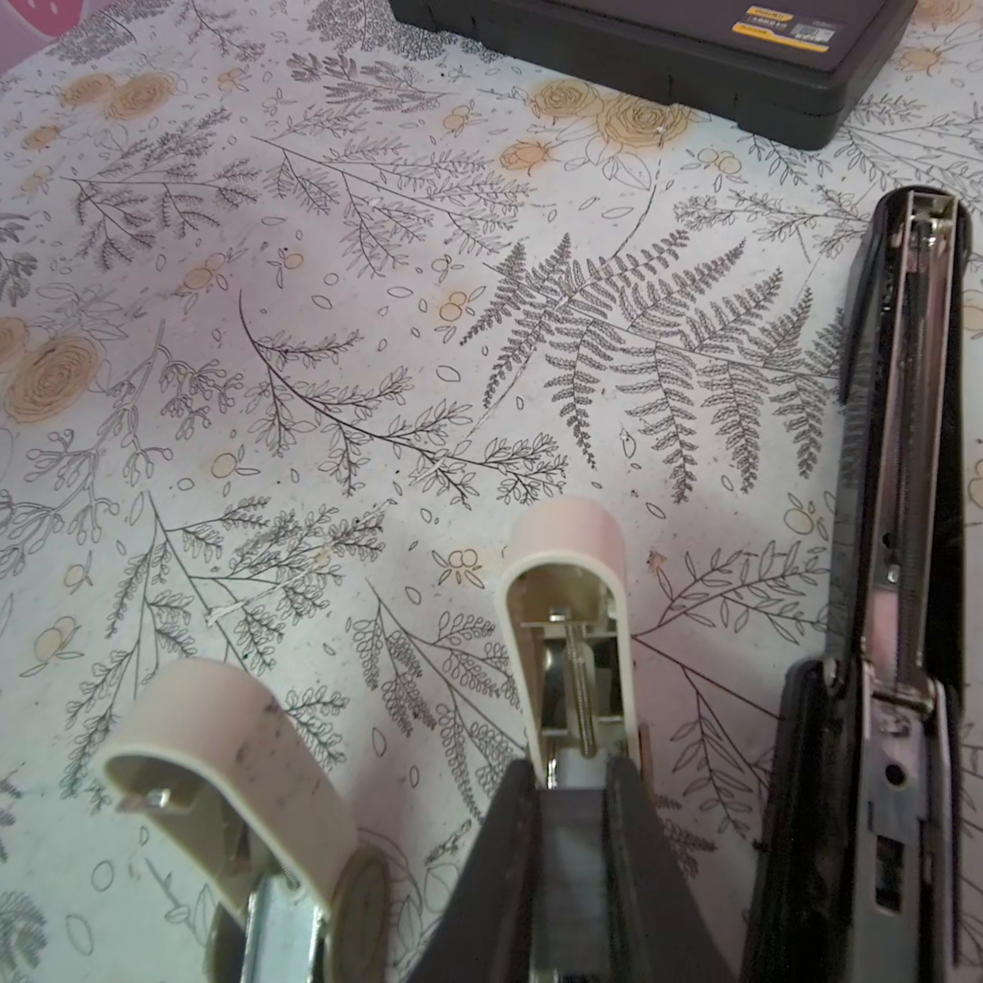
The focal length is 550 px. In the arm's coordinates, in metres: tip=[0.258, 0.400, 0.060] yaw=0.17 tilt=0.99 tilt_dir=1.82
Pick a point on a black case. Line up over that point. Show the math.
Black case: at (659, 49)
Spot straight below the gripper: (564, 792)
Offset right in the picture ≈ 0.039 m
Offset up in the picture ≈ 0.252 m
Picture right, in the arm's axes = (cos(yaw), sin(yaw)) = (cos(0.17), sin(0.17)) = (0.986, 0.169)
Picture up, in the arm's axes = (-sin(yaw), cos(yaw)) = (-0.169, 0.986)
Move = offset right × picture right + offset up × picture up = 0.039 × (0.986, 0.169) + 0.252 × (-0.169, 0.986) = (-0.004, 0.255) m
Target = tip + move = (0.258, 0.400) + (-0.004, 0.255) = (0.254, 0.655) m
Distance to move = √((-0.004)² + 0.255²) = 0.255 m
Lined up to begin with (within 0.02 m)? 0.255 ≥ 0.02, so no
